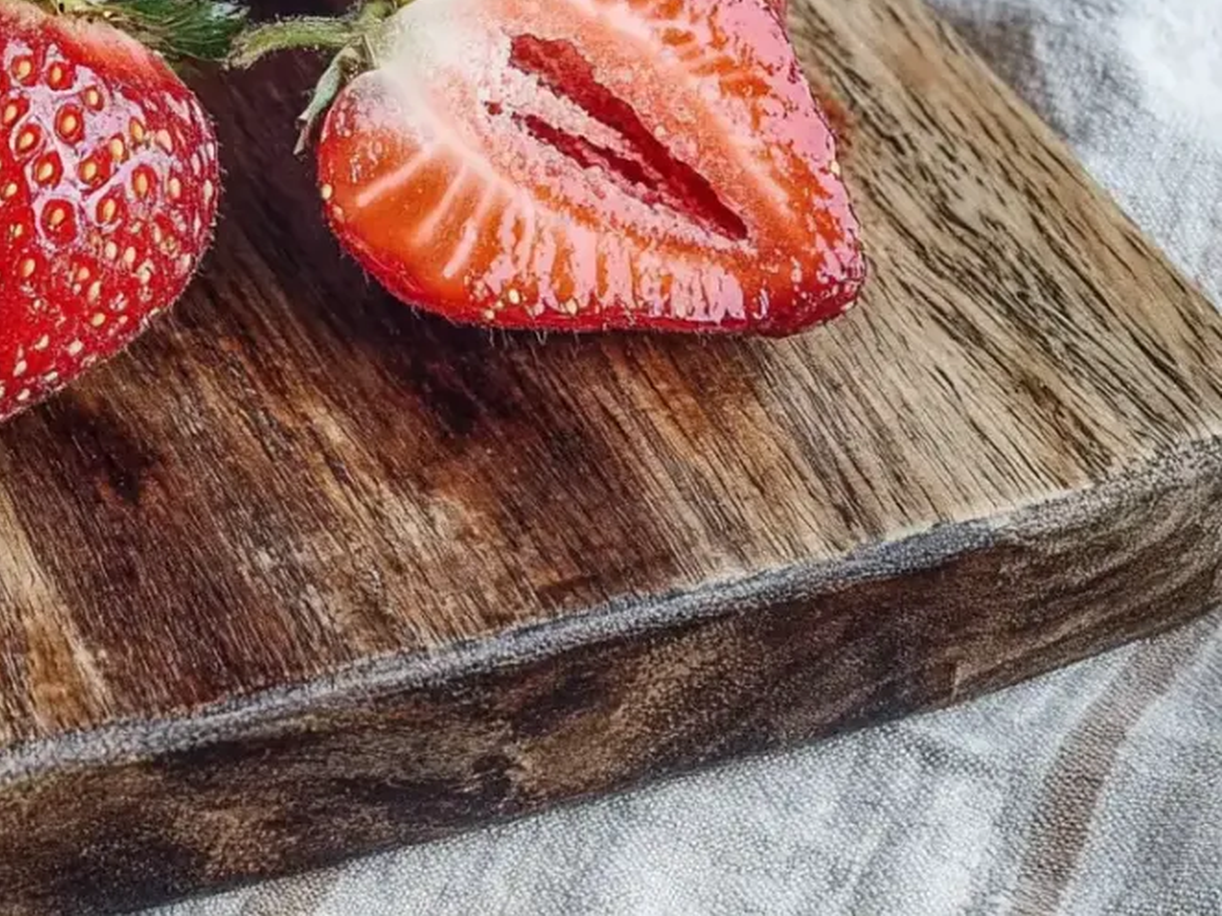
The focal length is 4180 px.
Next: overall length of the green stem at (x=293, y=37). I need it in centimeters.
1.0 centimeters
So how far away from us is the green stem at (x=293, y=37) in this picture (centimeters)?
32.6 centimeters
